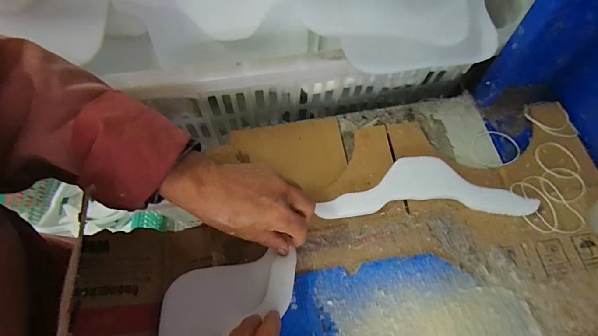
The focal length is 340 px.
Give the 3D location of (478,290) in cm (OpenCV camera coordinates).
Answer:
(19.4, 13.3, 37.2)

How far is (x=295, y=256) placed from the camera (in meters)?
0.389

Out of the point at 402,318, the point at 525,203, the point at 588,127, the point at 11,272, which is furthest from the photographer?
the point at 588,127

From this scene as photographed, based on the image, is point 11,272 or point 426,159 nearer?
point 11,272

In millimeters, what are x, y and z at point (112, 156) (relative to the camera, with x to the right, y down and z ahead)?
(-159, -10, 294)

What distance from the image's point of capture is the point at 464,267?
387mm

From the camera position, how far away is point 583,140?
45.7cm

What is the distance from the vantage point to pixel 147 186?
1.015ft

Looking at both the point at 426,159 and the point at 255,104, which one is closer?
the point at 426,159

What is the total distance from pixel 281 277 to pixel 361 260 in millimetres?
94

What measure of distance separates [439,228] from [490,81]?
20.8cm

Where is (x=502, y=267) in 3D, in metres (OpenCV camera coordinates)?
(0.230, 0.112, 0.389)

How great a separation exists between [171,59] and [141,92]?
5.4 centimetres

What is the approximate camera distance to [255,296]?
1.256 feet

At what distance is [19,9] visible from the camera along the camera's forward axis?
1.226 feet

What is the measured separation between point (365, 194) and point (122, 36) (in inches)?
14.18

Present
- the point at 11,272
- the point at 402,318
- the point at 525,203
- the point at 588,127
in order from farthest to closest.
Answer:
the point at 588,127, the point at 525,203, the point at 402,318, the point at 11,272

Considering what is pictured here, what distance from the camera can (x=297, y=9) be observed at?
43.2 cm

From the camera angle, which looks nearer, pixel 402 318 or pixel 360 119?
pixel 402 318

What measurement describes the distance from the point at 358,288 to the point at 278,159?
0.623ft

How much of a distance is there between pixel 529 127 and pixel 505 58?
0.109 meters

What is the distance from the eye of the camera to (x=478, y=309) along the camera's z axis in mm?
361

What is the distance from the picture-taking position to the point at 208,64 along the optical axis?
0.409 meters
